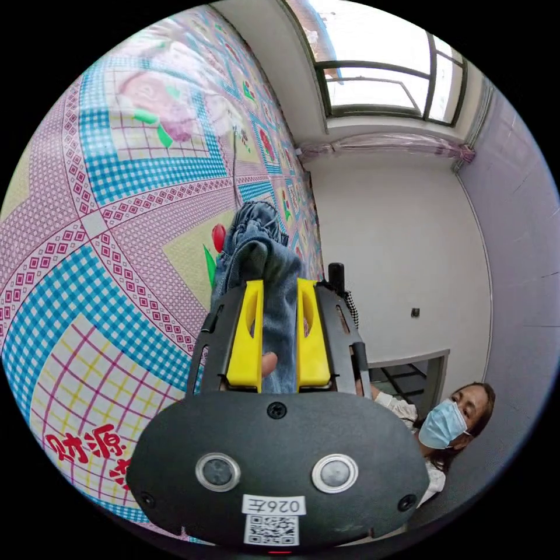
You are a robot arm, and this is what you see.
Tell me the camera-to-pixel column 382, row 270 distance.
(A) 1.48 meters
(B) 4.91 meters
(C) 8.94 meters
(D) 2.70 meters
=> (A)
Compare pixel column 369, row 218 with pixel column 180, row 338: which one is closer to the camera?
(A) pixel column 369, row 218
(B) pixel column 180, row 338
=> (B)
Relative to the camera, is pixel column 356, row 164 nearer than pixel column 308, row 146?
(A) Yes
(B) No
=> (B)
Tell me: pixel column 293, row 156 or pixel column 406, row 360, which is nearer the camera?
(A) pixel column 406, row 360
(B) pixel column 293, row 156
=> (B)
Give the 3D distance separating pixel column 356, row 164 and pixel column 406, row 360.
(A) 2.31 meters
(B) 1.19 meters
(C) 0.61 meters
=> (A)
